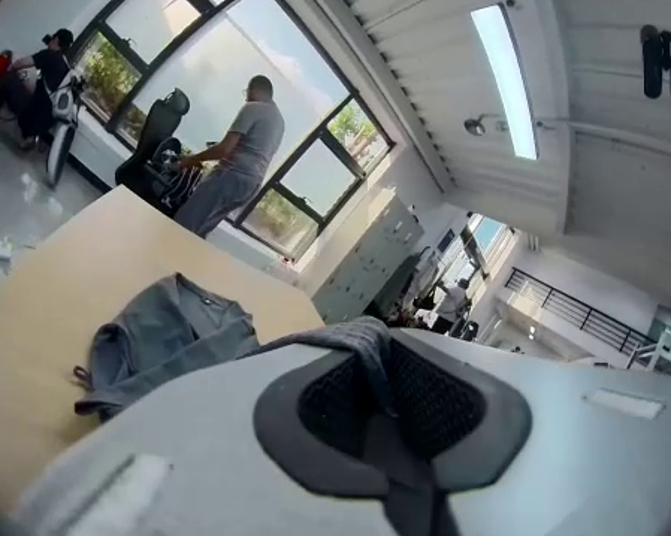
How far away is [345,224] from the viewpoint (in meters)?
2.627

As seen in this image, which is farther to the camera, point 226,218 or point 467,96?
point 226,218

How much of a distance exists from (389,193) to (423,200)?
1087 mm

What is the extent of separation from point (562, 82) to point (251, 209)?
2911 mm

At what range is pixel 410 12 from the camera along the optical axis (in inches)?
39.52

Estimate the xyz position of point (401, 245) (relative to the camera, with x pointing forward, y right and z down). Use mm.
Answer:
(2730, 818, -268)

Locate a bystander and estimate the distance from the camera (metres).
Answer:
(238, 151), 1.302 metres

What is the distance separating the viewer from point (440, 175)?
2886mm

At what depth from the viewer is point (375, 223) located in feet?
7.742

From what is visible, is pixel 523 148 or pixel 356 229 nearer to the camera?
pixel 523 148

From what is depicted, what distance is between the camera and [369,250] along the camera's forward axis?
2516 millimetres

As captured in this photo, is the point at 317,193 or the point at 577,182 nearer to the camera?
the point at 577,182

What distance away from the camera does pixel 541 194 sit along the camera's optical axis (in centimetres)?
173.5

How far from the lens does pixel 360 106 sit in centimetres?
228.4

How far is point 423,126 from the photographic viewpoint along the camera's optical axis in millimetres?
2327

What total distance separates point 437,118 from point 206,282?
8.808ft

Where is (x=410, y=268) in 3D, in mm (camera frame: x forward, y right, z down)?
(3394, 1151, 23)

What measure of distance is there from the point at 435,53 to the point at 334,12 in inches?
41.97
